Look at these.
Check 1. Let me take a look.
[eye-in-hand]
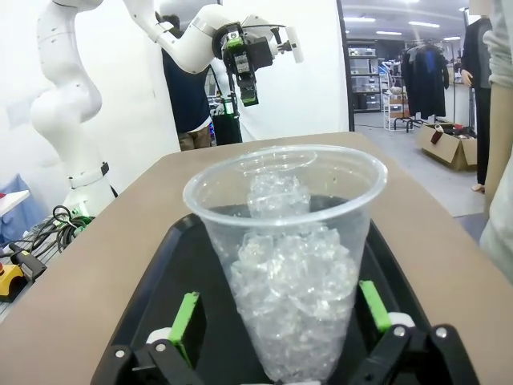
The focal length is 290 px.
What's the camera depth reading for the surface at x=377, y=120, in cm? 473 cm
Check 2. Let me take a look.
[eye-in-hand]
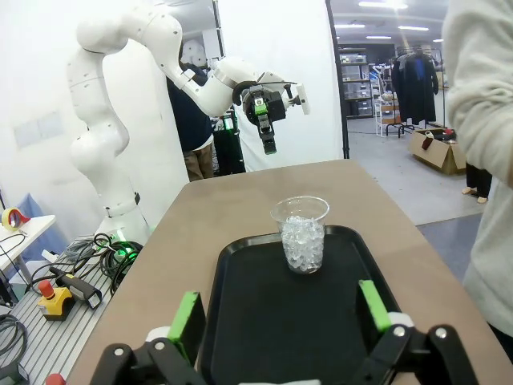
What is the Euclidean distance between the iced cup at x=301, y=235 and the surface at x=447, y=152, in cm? 292 cm
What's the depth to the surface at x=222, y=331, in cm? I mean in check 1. 22 cm
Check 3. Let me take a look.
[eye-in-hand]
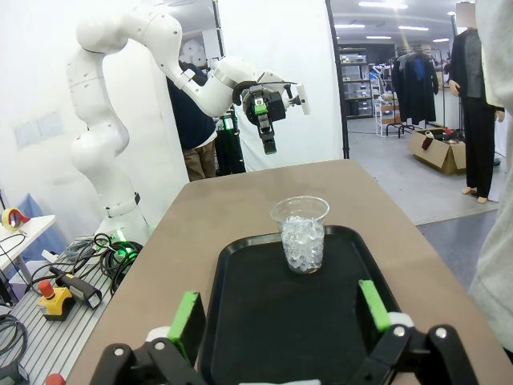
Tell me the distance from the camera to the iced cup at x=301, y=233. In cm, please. 42 cm
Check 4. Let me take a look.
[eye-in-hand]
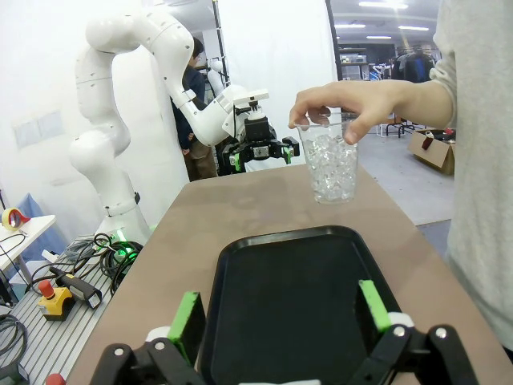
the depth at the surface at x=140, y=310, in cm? 43 cm
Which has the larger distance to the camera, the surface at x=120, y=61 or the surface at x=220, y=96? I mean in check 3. the surface at x=120, y=61
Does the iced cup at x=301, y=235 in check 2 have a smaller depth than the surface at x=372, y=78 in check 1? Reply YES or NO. YES
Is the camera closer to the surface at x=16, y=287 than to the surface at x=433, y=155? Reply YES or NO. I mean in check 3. YES
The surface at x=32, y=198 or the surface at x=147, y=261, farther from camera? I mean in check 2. the surface at x=32, y=198
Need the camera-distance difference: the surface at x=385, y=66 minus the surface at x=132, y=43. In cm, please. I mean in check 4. 428 cm
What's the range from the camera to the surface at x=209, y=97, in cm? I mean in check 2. 73 cm
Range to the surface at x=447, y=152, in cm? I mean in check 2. 252 cm
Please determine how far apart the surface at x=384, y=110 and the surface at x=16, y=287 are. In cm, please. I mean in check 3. 506 cm
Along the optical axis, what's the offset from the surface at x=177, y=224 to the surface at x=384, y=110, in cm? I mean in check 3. 359 cm
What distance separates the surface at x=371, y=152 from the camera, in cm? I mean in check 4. 373 cm
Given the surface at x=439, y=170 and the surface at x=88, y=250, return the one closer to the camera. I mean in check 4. the surface at x=88, y=250
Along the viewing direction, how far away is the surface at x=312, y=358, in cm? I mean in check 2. 30 cm
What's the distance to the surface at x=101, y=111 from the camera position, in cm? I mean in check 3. 72 cm
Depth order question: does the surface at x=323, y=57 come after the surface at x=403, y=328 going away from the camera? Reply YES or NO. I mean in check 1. YES
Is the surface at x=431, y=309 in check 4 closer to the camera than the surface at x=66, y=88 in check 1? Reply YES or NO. YES
